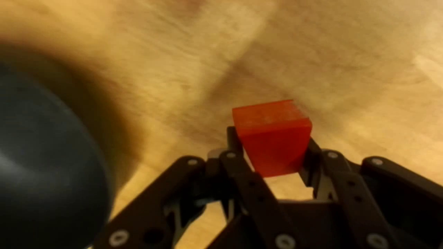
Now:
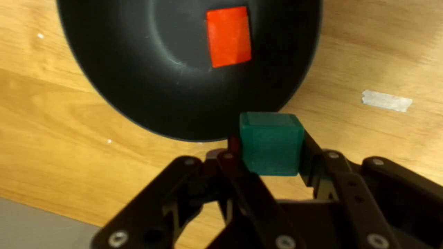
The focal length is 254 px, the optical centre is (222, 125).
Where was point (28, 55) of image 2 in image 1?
out of view
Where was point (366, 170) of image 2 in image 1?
on the gripper
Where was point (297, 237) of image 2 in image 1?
on the gripper
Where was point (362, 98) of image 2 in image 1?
hidden
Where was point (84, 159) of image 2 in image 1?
out of view
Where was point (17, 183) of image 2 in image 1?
out of view
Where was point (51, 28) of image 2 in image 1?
out of view
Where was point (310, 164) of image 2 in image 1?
on the gripper
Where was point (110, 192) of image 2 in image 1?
out of view
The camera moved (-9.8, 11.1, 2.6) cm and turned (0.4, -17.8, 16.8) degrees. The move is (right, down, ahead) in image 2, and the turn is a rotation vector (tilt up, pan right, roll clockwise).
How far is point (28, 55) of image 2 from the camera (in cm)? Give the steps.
Match in image 1: out of view, so can't triangulate
Estimated depth ≈ 28.4 cm
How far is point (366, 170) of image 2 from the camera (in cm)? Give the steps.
Match in image 1: it moves with the camera, so can't triangulate
Estimated depth ≈ 11.9 cm
